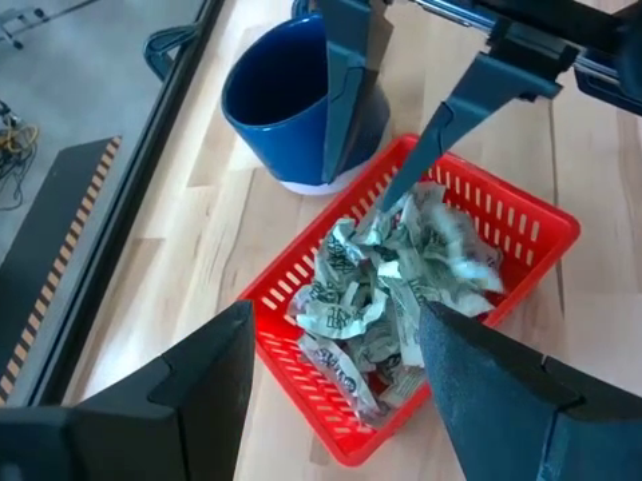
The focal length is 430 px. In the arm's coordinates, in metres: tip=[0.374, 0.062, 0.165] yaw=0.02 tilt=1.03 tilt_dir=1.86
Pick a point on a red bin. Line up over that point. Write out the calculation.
Red bin: at (522, 219)
Going straight down, the gripper lands at: (417, 415)
Gap right in the image ≈ 0.066 m
Gap up in the image ≈ 0.089 m
Image right, in the arm's axes = (cos(yaw), sin(yaw)) = (cos(0.02), sin(0.02)) = (1.000, 0.020)
Image up, in the arm's axes = (-sin(yaw), cos(yaw)) = (-0.020, 1.000)
Move = gap right · image right + gap up · image up = 0.066 · (1.000, 0.020) + 0.089 · (-0.020, 1.000) = (0.064, 0.090) m
New position = tip + move = (0.374, 0.062) + (0.064, 0.090) = (0.438, 0.152) m
Length of the move = √(0.064² + 0.090²) = 0.110 m
Lined up already (within 0.02 m)? 0.110 ≥ 0.02, so no
